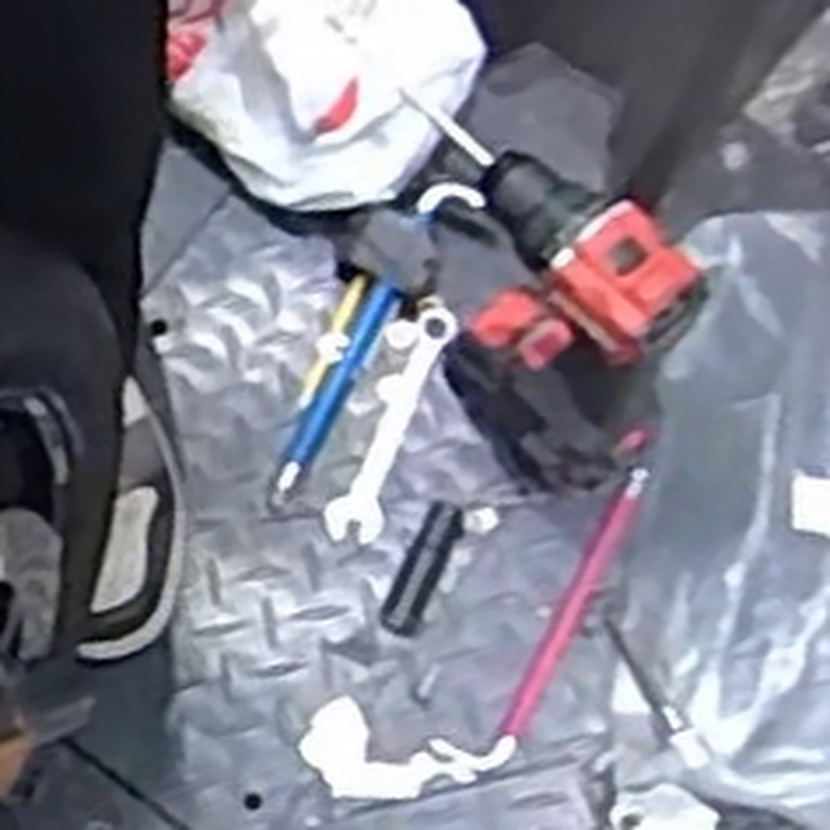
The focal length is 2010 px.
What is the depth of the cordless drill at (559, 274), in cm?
111.5
